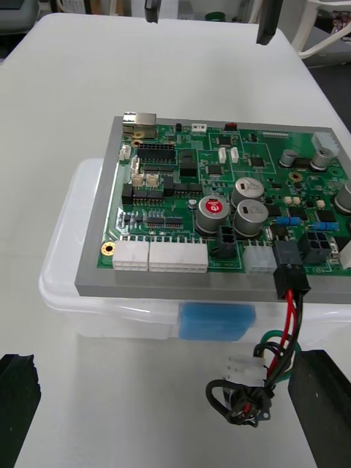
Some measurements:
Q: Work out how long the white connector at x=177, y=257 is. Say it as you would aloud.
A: Three centimetres
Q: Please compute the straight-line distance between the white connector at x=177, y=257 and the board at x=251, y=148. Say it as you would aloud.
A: Thirteen centimetres
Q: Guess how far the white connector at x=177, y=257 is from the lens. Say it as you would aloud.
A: Fifteen centimetres
